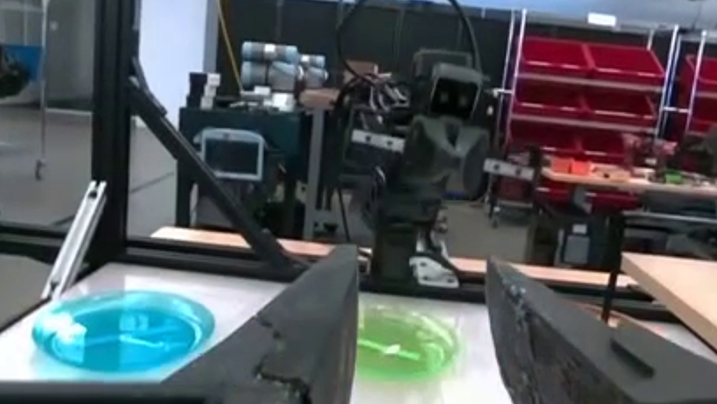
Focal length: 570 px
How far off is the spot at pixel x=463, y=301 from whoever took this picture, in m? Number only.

0.699

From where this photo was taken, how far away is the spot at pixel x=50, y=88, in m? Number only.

4.439

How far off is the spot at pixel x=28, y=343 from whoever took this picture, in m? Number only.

0.506

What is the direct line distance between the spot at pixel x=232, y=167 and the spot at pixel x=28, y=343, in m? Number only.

2.213

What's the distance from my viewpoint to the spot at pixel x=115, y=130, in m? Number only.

0.677

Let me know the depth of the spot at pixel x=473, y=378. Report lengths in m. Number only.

0.526

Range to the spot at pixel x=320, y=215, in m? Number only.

3.001

